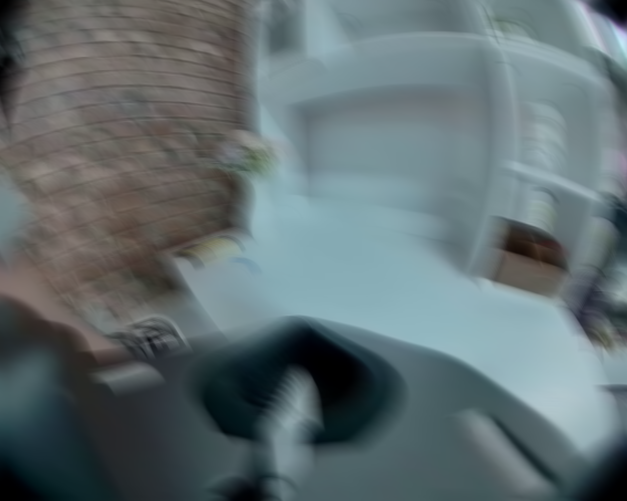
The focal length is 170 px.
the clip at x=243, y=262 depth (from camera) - 38 cm.
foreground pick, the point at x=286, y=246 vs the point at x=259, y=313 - The point at x=259, y=313.
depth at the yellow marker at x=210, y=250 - 42 cm.
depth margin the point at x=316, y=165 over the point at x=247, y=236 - 21 cm.
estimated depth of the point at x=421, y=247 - 47 cm.
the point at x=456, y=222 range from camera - 44 cm.
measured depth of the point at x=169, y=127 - 35 cm.
